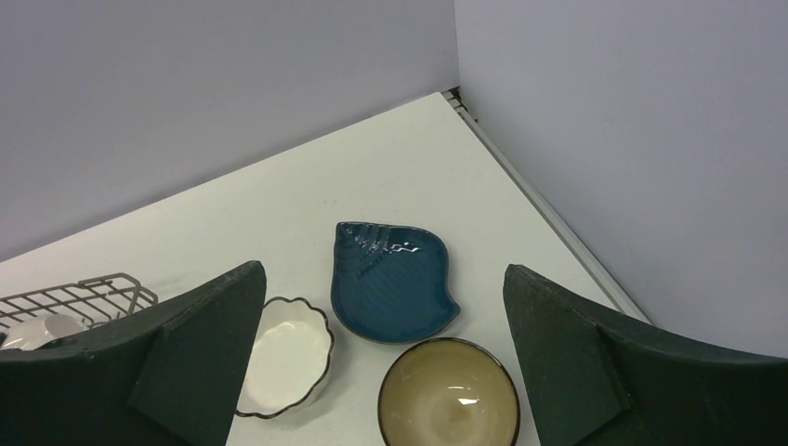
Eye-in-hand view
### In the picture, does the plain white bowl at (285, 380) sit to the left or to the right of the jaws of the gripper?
left

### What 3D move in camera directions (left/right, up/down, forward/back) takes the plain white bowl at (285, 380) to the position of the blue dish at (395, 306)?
13.0 centimetres to the right; 8.4 centimetres up; 2.3 centimetres forward

